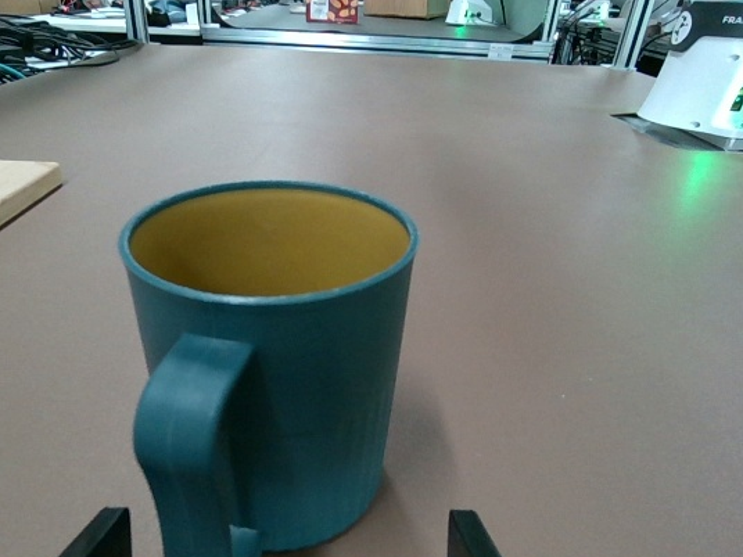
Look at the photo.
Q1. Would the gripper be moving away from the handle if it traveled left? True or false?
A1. false

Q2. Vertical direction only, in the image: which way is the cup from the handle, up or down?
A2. up

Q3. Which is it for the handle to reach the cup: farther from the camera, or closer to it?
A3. farther

